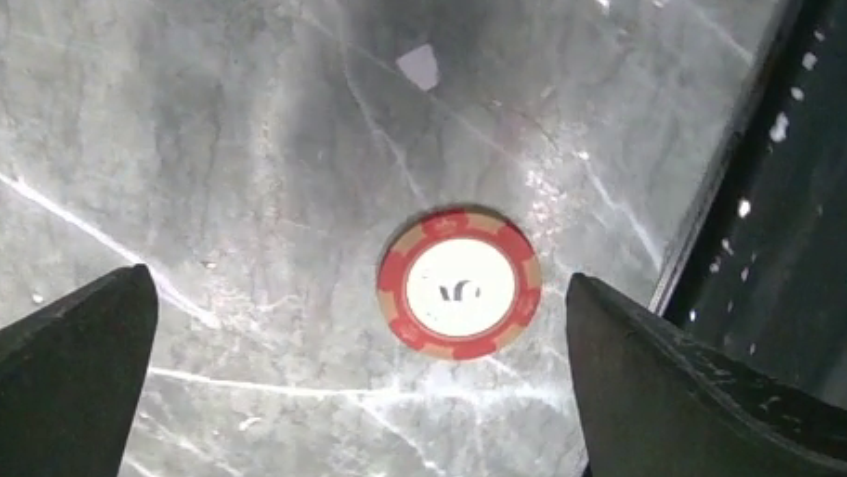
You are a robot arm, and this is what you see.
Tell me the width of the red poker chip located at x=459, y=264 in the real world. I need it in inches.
Close to 1.6 in.
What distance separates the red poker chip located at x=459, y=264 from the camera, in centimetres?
Depth: 19.3 cm.
